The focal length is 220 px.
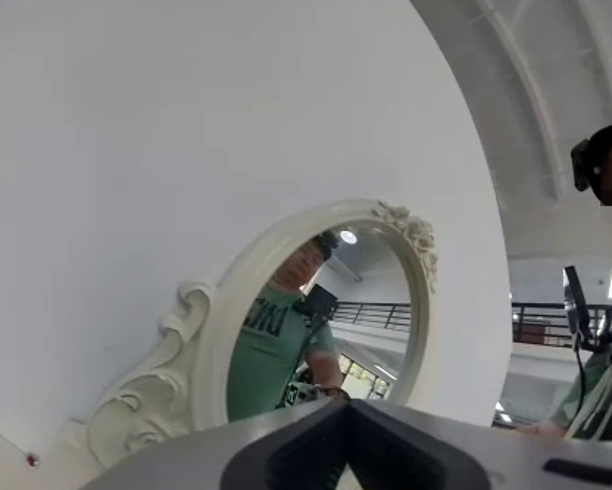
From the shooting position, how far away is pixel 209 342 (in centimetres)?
27.3

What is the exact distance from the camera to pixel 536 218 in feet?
11.017

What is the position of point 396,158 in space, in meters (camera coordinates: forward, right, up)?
(0.592, 0.246, 0.255)

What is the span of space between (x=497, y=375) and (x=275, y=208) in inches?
67.83

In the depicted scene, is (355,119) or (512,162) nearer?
(355,119)

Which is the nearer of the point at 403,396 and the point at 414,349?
the point at 403,396

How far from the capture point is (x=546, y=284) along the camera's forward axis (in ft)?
11.277

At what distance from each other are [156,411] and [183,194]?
11.99 inches

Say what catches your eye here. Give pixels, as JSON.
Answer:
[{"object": "mirror", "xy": [318, 333]}]

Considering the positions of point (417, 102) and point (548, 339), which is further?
point (548, 339)

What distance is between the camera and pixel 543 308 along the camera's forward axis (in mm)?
2548

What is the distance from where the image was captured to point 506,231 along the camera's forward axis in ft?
13.165

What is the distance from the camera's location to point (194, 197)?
13.16 inches

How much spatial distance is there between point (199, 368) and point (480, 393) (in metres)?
1.299

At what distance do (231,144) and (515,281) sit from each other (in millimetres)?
6688

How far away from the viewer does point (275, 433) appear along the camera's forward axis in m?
0.065

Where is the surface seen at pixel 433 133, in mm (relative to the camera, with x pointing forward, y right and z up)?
(767, 478, 465)

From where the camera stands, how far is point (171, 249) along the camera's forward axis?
12.11 inches
